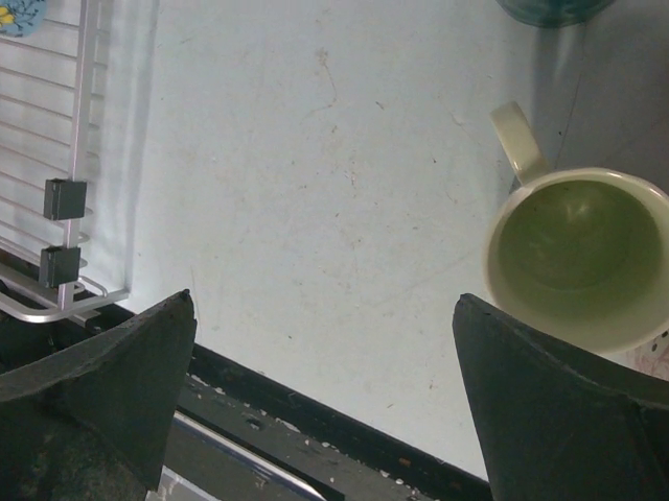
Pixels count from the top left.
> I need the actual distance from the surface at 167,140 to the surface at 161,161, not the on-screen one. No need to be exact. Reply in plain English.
The Euclidean distance from the surface at 167,140 to the surface at 161,161 measures 2cm.
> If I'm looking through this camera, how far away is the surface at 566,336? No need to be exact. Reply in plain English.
The depth of the surface at 566,336 is 22cm.
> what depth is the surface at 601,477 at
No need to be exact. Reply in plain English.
From where the picture was taken, the surface at 601,477 is about 7cm away.
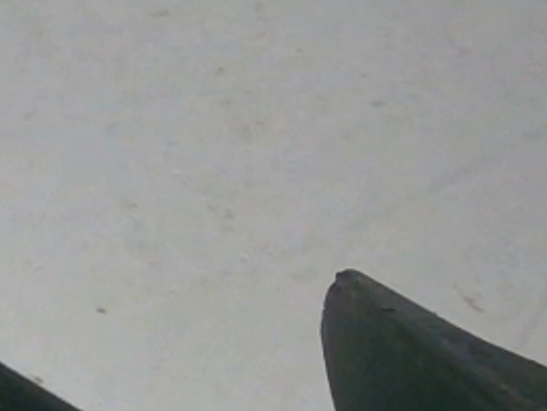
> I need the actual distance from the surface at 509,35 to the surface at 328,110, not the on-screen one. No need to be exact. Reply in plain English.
The Euclidean distance from the surface at 509,35 to the surface at 328,110 measures 6cm.
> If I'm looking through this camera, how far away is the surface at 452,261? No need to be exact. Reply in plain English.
The depth of the surface at 452,261 is 32cm.
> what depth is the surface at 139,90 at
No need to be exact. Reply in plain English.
From where the picture was taken, the surface at 139,90 is about 35cm away.
